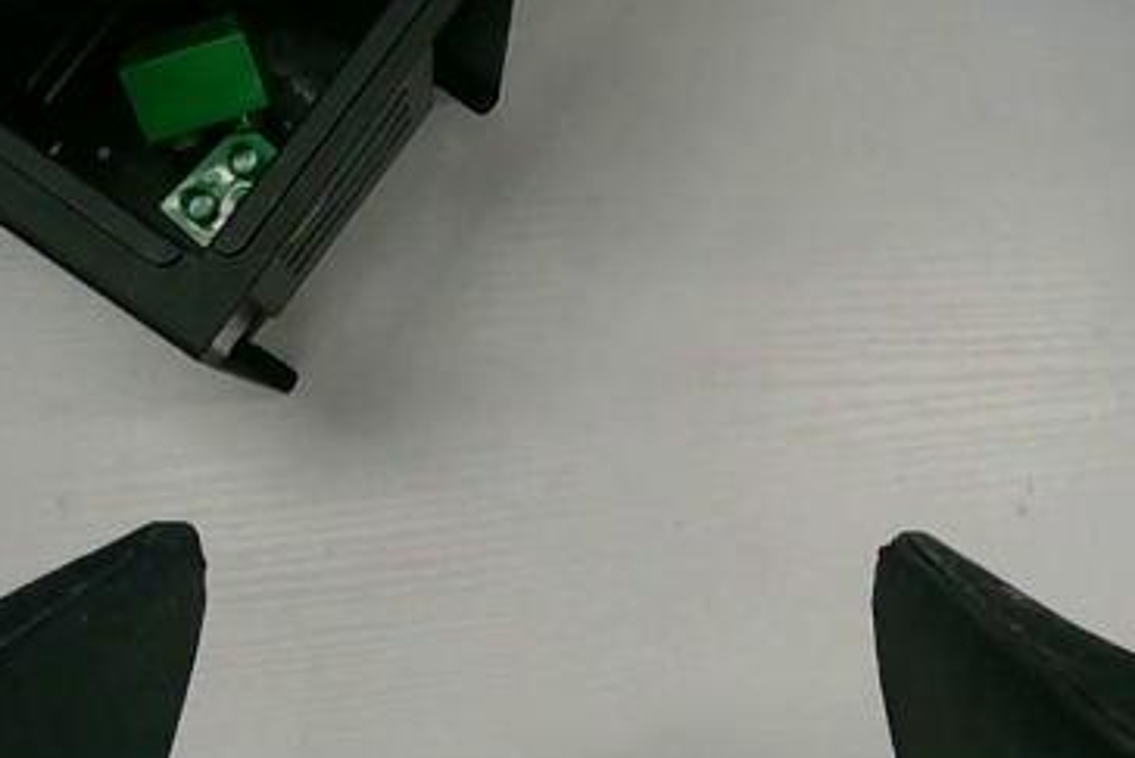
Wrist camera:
How far off is the lime-green lego at (194, 82) from whoever took this picture?
[A] 0.296 m [B] 0.144 m [C] 0.609 m [D] 0.070 m
Answer: [A] 0.296 m
Does the lime-green lego at (194, 82) have a width larger than 0.01 m?
[A] No [B] Yes
Answer: [B] Yes
